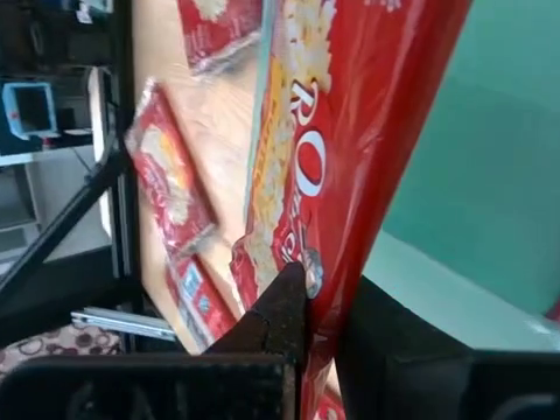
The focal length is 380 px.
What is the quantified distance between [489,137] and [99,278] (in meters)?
0.572

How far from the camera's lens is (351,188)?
0.233 feet

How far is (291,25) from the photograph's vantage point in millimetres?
111

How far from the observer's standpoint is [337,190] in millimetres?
77

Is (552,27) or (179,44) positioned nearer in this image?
(552,27)

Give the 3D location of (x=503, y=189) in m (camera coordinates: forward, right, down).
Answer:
(0.161, 0.095, -0.009)

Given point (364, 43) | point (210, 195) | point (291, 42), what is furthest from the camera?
point (210, 195)

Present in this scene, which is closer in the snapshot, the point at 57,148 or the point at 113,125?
the point at 113,125

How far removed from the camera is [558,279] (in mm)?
153

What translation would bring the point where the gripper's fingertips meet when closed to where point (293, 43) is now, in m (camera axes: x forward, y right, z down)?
(0.000, -0.004, -0.067)

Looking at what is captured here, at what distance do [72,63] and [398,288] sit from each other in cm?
38.7

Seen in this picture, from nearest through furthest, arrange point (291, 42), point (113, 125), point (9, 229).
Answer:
point (291, 42), point (113, 125), point (9, 229)

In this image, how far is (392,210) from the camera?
207 millimetres

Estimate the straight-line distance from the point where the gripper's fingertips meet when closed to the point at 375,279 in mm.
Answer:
130

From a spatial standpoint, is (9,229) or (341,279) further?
(9,229)

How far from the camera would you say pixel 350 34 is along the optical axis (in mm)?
74

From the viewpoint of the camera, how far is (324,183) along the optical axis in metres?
0.084

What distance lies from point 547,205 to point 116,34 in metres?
0.421

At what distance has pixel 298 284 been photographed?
0.288 ft

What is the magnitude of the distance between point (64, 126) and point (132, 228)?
7.122 ft

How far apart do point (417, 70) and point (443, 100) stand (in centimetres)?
12.8

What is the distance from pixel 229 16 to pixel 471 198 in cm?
19.5

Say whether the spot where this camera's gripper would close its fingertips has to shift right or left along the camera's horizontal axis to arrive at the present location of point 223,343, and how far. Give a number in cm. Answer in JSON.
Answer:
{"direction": "left", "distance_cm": 1.7}

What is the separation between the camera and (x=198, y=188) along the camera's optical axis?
1.185 ft

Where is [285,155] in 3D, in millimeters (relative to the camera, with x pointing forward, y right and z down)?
(113, 1, -16)

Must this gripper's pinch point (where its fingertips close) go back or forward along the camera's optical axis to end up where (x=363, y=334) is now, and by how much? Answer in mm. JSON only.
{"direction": "back", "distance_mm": 43}

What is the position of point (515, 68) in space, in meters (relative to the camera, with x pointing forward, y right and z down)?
(0.148, 0.091, -0.055)
